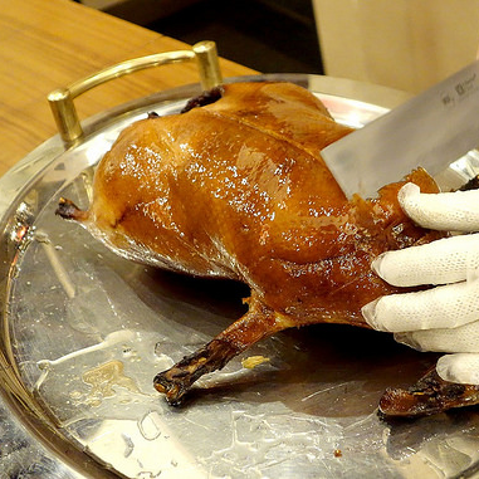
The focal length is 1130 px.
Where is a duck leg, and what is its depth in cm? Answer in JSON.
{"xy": [438, 396], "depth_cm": 59.5}
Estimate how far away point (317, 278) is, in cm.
61.4
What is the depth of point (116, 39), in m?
1.02
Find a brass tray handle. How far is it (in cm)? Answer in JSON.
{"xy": [123, 69], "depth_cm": 84.0}
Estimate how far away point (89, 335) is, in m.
0.70
